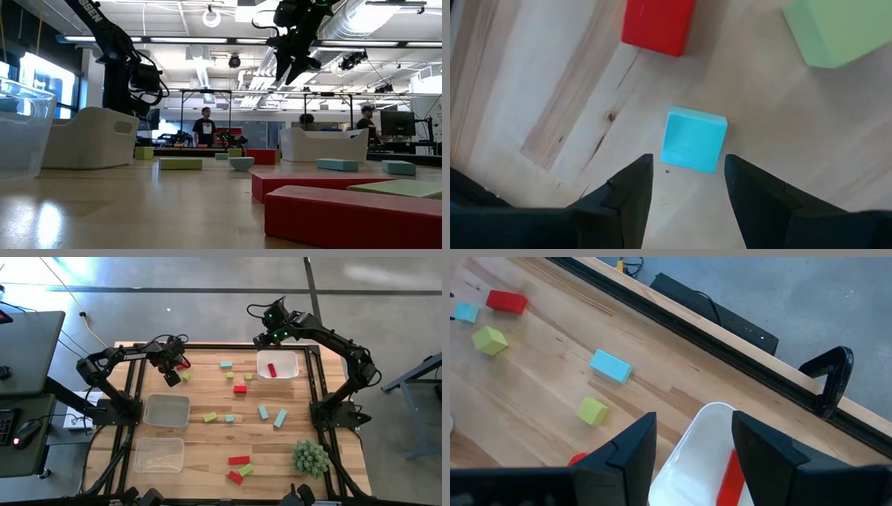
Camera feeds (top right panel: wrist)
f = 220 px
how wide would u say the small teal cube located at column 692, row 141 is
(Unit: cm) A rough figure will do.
3 centimetres
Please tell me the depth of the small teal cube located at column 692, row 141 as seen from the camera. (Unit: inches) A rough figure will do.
4 inches
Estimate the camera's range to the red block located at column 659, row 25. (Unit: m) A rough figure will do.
0.09 metres
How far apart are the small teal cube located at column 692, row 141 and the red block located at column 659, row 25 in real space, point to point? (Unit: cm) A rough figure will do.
5 centimetres
